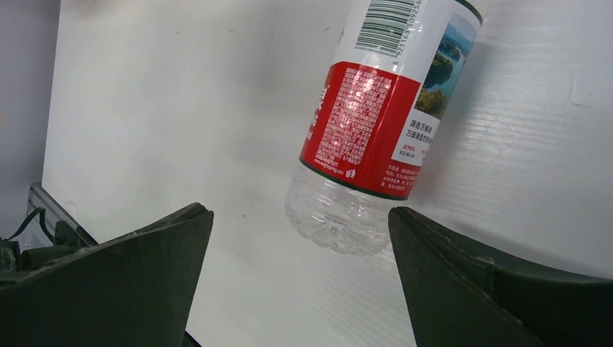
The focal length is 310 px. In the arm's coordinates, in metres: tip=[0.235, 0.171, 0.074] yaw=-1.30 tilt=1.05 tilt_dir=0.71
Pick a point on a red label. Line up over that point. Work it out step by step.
Red label: pixel (369, 95)
Spot straight below the gripper: (307, 209)
Error right in the image: about 0.034 m
Error up in the image: about 0.051 m
Image right, in the arm's axes = (cos(yaw), sin(yaw)) = (cos(-1.30), sin(-1.30)) = (0.267, -0.964)
Image up, in the arm's axes = (-sin(yaw), cos(yaw)) = (0.964, 0.267)
Move = error right * image right + error up * image up = 0.034 * (0.267, -0.964) + 0.051 * (0.964, 0.267) = (0.058, -0.019) m
Target = tip + move = (0.235, 0.171) + (0.058, -0.019) = (0.293, 0.152) m
Distance to move = sqrt(0.058^2 + (-0.019)^2) = 0.061 m
Already lined up (within 0.02 m)? 0.061 >= 0.02, so no
